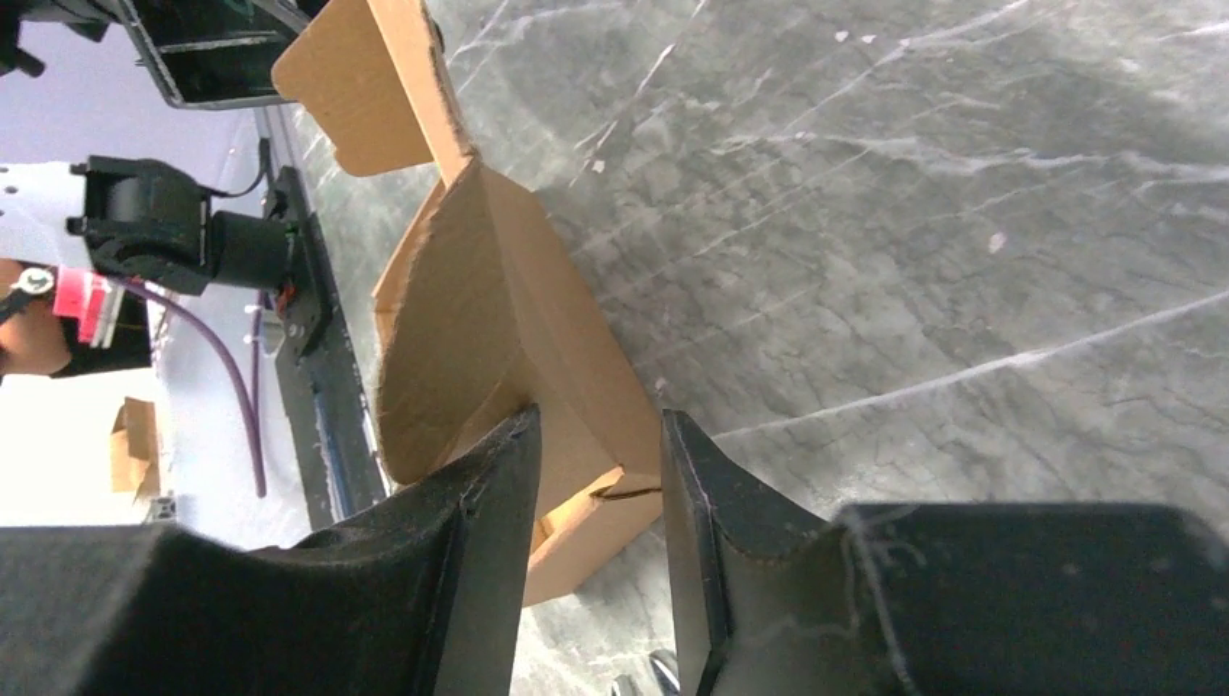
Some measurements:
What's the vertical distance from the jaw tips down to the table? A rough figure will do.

The drop is 4 inches.

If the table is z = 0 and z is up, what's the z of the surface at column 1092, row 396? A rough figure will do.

It's 0 inches up.

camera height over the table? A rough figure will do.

The camera is at 8 inches.

